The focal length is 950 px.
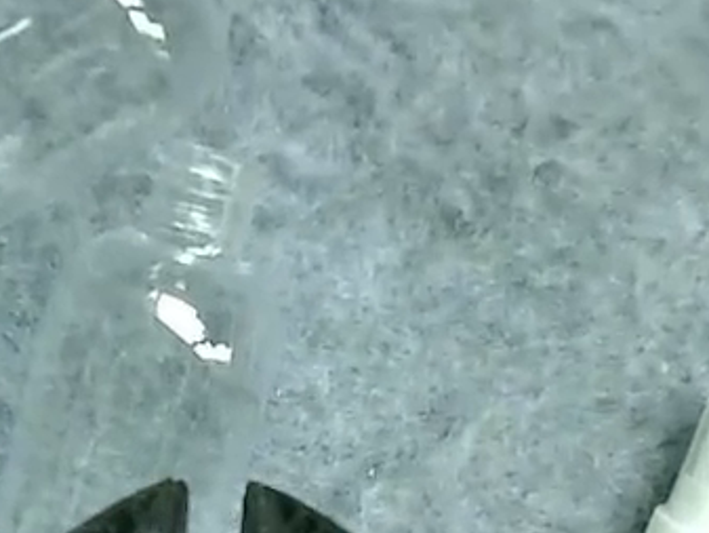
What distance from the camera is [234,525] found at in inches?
7.48

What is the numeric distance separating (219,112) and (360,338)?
0.167 feet

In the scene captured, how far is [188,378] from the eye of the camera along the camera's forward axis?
0.185m

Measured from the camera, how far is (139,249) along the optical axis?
0.180 metres

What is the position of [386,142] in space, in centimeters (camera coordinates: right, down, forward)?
(0.6, -2.3, 18.1)

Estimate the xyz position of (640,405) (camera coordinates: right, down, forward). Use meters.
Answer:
(0.057, 0.028, 0.193)

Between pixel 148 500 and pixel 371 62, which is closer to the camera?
pixel 148 500

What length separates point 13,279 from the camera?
0.179 metres

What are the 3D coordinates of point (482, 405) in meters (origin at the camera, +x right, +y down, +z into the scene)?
(0.026, 0.028, 0.190)

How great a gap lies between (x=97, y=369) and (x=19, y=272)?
0.079 feet

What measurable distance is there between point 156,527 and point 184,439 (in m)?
0.076

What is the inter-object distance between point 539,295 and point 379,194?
3.7cm

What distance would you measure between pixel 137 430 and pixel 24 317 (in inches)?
1.25

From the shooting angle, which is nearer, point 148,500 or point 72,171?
point 148,500

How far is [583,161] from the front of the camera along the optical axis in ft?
0.606

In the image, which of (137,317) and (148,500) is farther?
(137,317)

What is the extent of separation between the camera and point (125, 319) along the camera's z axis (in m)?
0.182

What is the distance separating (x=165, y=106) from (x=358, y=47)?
3.7cm

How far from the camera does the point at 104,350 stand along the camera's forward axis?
0.182m

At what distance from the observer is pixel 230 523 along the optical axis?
190 mm

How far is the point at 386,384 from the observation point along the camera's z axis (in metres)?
0.188
